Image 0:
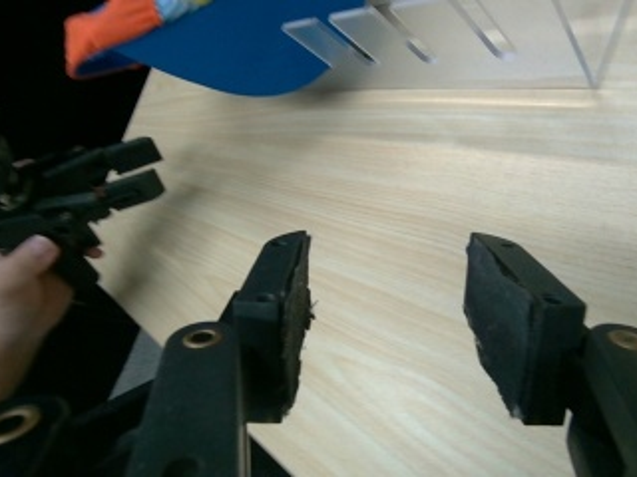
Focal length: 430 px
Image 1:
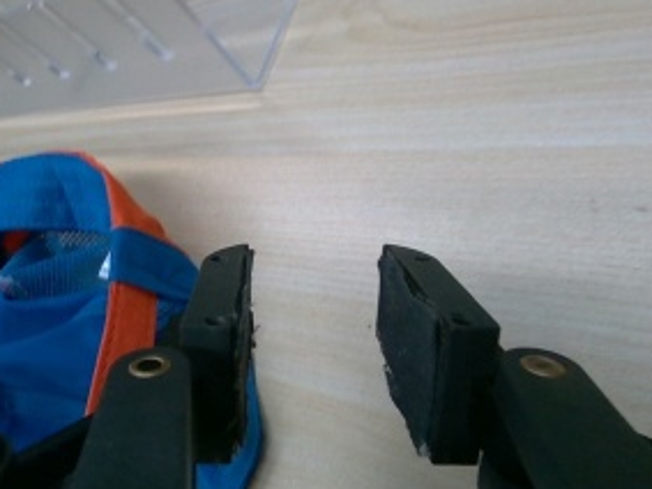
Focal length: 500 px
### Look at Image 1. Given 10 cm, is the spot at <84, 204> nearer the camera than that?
No

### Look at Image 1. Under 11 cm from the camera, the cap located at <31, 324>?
No

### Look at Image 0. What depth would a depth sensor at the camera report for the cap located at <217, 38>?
Approximately 23.0 cm

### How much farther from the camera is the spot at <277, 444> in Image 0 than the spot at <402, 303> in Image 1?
15.4 cm

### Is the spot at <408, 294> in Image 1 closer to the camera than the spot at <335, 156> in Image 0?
Yes

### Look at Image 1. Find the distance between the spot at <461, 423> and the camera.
Approximately 7.5 cm

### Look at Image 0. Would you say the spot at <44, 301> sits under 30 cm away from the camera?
No

